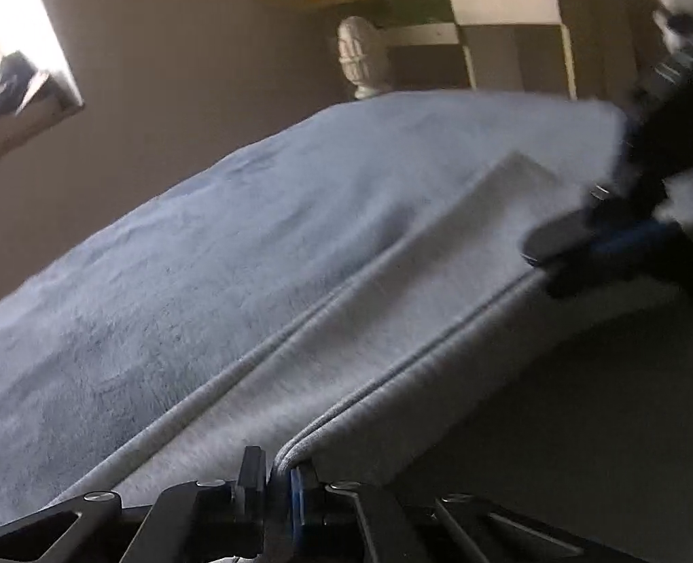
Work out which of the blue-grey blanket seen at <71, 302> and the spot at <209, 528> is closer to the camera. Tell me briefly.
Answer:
The spot at <209, 528> is nearer.
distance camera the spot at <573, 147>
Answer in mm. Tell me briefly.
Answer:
Looks like 477mm.
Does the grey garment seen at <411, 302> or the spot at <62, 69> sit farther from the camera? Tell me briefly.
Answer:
The spot at <62, 69> is the farther one.
